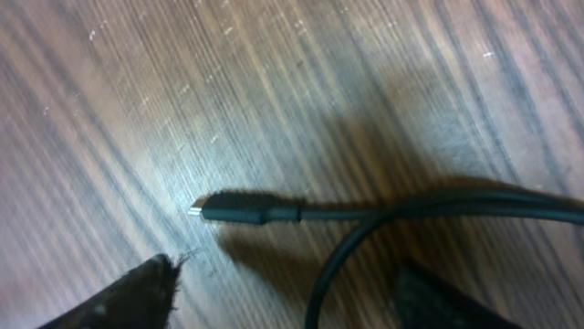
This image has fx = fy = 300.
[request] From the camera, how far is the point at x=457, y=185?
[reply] 91 mm.
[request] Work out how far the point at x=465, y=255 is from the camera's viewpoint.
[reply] 92 mm.
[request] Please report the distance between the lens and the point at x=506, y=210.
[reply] 88 mm.
